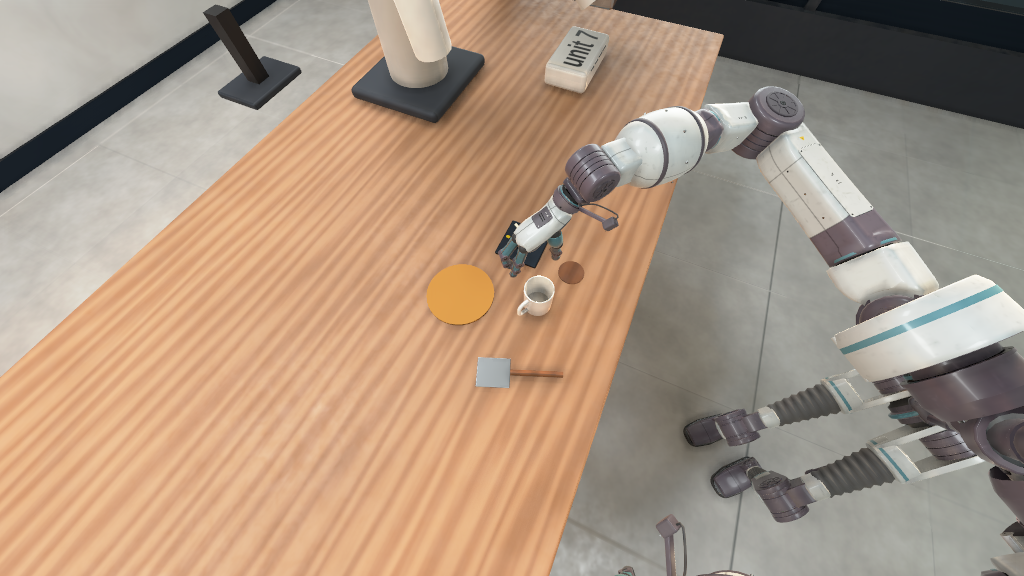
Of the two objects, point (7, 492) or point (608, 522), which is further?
point (608, 522)

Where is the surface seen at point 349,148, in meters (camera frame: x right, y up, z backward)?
(-0.611, 0.525, -1.371)

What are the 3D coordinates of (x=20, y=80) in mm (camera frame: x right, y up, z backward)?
(-2917, 1231, -2164)

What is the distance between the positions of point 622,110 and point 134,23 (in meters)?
3.41

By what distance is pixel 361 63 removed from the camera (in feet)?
5.30

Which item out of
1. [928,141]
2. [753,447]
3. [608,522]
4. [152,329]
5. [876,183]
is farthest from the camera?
[928,141]

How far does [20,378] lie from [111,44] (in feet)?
9.06

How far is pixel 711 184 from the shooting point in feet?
7.44

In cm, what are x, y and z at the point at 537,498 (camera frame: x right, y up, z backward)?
(5.9, -48.7, -84.4)

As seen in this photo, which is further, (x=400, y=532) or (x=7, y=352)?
(x=7, y=352)

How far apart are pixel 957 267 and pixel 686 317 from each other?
1.57m

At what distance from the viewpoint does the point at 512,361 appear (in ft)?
3.26

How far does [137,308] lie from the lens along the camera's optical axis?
1.07 m

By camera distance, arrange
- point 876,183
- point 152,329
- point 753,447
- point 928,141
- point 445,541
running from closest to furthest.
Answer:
point 445,541 → point 152,329 → point 753,447 → point 876,183 → point 928,141

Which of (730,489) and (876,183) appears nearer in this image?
(730,489)

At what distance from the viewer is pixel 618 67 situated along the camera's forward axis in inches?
63.11

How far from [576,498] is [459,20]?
7.356 ft

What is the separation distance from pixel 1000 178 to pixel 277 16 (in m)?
5.43

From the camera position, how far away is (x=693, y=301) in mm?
1895

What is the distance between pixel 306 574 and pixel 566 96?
1.72m

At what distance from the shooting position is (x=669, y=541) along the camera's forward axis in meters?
0.47

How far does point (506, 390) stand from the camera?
0.96 metres

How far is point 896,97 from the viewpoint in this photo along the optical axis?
264.5 centimetres
